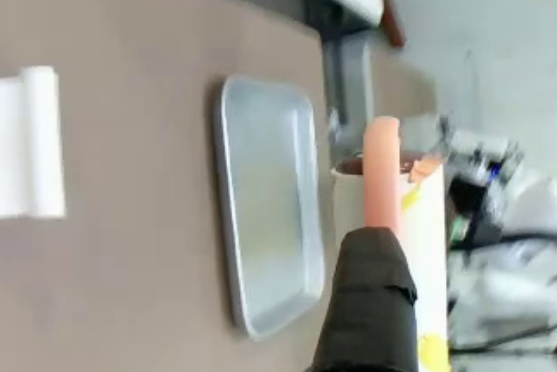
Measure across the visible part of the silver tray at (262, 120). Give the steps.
Real size ≈ 36.1 cm
Opposite edges: (260, 81), (281, 328)
Size in pixels = sqrt((281 - 260)^2 + (328 - 81)^2) = 248 px
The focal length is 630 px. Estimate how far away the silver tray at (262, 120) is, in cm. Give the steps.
Depth = focal length * real size / size in pixels = 630 * 36.1 / 248 = 91.7 cm
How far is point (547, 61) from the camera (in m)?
3.366
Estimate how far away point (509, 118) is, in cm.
352.5
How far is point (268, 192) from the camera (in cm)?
94.8
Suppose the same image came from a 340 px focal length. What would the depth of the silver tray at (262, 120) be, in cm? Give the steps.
Depth = focal length * real size / size in pixels = 340 * 36.1 / 248 = 49.5 cm
